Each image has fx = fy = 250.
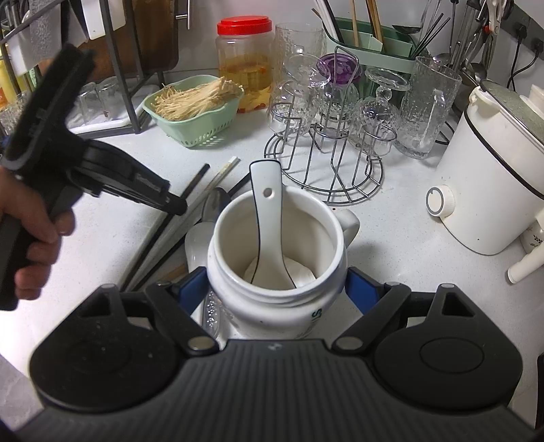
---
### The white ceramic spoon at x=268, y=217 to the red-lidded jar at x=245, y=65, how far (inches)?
In the real scene, the white ceramic spoon at x=268, y=217 and the red-lidded jar at x=245, y=65 are separated by 13.1 in, point to point.

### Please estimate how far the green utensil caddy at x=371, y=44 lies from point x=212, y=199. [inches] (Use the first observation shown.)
The distance separating the green utensil caddy at x=371, y=44 and point x=212, y=199 is roughly 13.9 in.

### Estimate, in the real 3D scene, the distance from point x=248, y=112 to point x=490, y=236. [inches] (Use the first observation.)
Measured in 3D, the distance from point x=248, y=112 to point x=490, y=236 is 16.7 in.

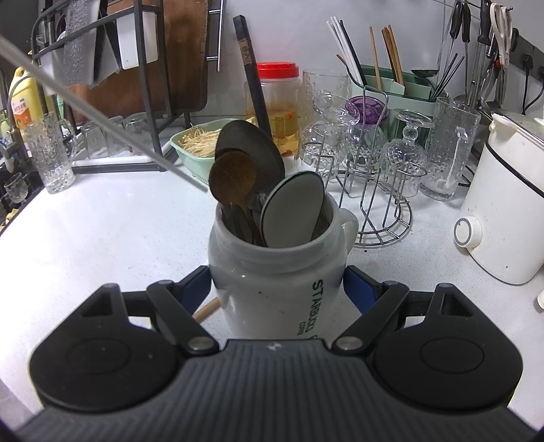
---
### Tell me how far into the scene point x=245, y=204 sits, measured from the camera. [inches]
Measured from the camera, point x=245, y=204 is 4.7 in away.

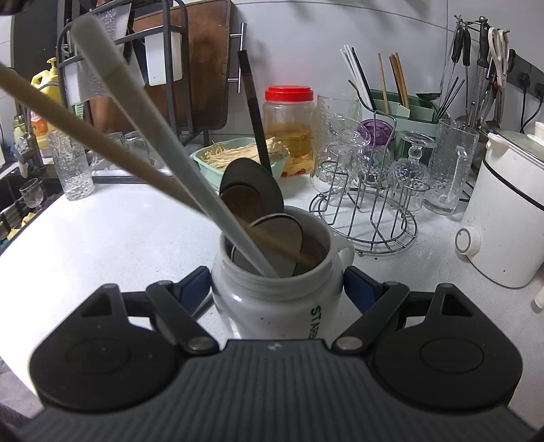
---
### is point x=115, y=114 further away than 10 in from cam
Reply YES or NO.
YES

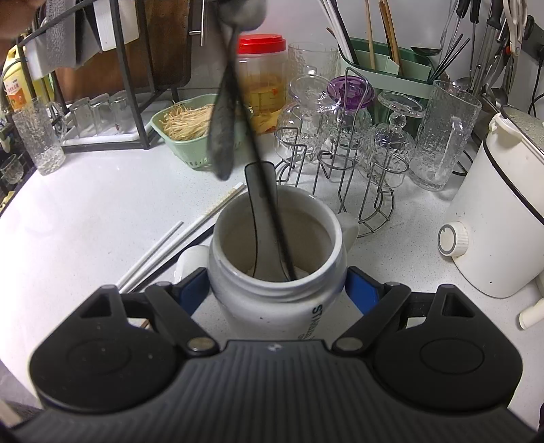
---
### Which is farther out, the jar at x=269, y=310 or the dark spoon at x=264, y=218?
Of the jar at x=269, y=310 and the dark spoon at x=264, y=218, the more remote from the camera is the dark spoon.

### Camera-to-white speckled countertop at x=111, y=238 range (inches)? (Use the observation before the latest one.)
The white speckled countertop at x=111, y=238 has a depth from the camera of 12.8 in.

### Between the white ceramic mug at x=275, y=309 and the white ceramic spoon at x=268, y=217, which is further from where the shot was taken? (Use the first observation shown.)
Between the white ceramic spoon at x=268, y=217 and the white ceramic mug at x=275, y=309, the more distant from the lens is the white ceramic spoon.

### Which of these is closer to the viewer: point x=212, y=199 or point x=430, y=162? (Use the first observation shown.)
From the camera's viewpoint, the closer of point x=212, y=199 and point x=430, y=162 is point x=212, y=199.

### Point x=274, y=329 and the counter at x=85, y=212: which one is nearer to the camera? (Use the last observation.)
Comparing point x=274, y=329 and the counter at x=85, y=212, the smaller distance from the camera belongs to point x=274, y=329.

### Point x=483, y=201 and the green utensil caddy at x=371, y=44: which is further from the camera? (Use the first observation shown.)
Depth comparison of point x=483, y=201 and the green utensil caddy at x=371, y=44: the farther is the green utensil caddy at x=371, y=44.

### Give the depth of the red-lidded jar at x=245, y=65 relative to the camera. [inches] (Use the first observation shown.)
The z-distance from the camera to the red-lidded jar at x=245, y=65 is 14.2 in.

